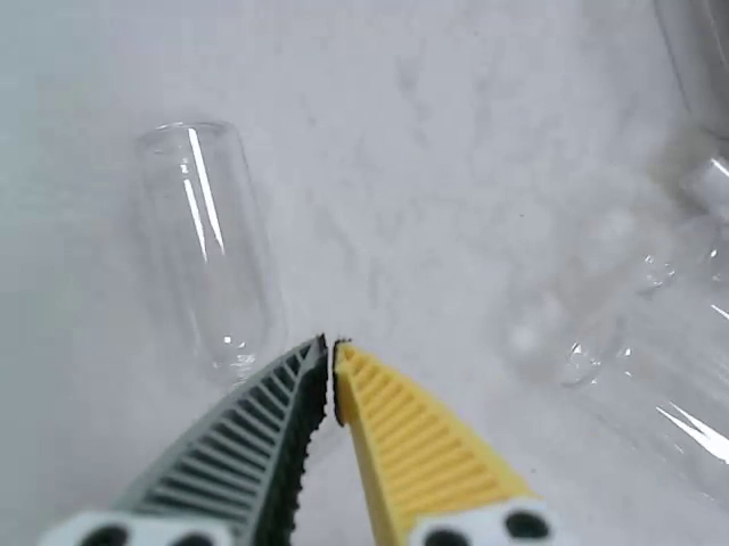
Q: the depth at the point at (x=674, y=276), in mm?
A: 197 millimetres
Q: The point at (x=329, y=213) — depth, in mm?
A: 213 millimetres
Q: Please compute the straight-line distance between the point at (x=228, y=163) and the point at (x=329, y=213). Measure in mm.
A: 49 millimetres
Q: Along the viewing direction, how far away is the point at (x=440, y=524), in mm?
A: 76 millimetres
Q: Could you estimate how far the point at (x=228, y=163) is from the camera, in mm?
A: 218 millimetres
